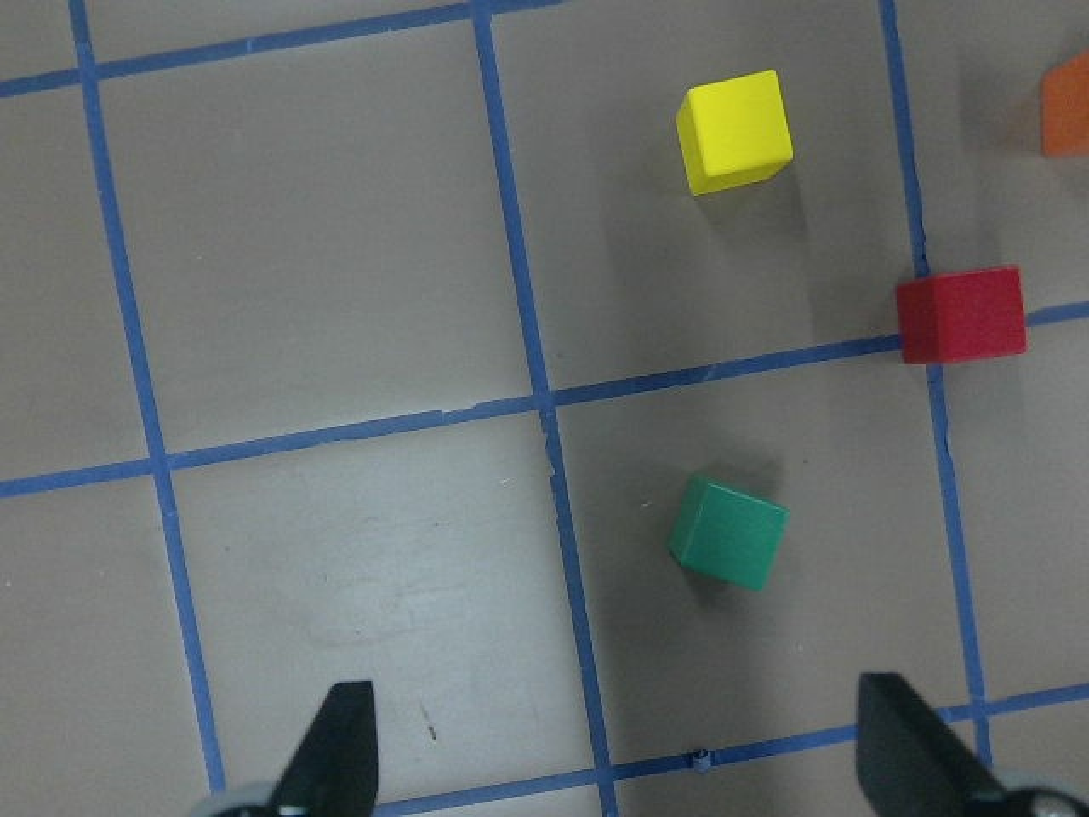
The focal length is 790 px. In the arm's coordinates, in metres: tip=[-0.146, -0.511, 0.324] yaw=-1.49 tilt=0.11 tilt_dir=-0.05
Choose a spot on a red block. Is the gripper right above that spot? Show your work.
Red block: at (958, 315)
Where the gripper would land: (566, 503)
Gap right in the picture ≈ 0.218 m
Gap up in the picture ≈ 0.105 m
Picture right, in the arm's axes = (cos(yaw), sin(yaw)) = (cos(-1.49), sin(-1.49)) = (0.081, -0.997)
Picture up, in the arm's axes = (-sin(yaw), cos(yaw)) = (0.997, 0.081)
Move = gap right · picture right + gap up · picture up = 0.218 · (0.081, -0.997) + 0.105 · (0.997, 0.081) = (0.122, -0.209) m
Target = tip + move = (-0.146, -0.511) + (0.122, -0.209) = (-0.024, -0.720) m
Distance to move = √(0.122² + (-0.209)²) = 0.242 m
Lined up (within 0.02 m)? 0.242 ≥ 0.02, so no
